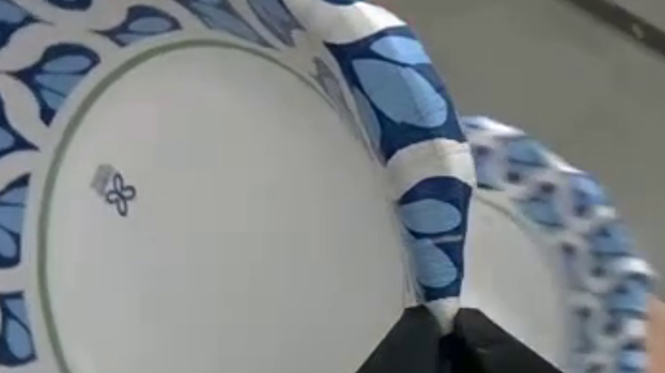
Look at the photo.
**Question:** How far off is the point at x=487, y=77 from whoever took this picture? A rough figure will do.
**Answer:** 1600 mm.

**Question:** Tell which is farther away: the point at x=526, y=41 or the point at x=119, y=203.
**Answer:** The point at x=526, y=41.

**Question:** Please tell me the depth of the point at x=169, y=150 as seen from the camera. A rough figure will do.
**Answer:** 168 mm.

**Question:** So is the point at x=562, y=280 further from the camera than 100 mm, would you say? True or false?
**Answer:** True.

**Question:** Say the depth of the point at x=194, y=109. A rough figure will do.
**Answer:** 163 mm.

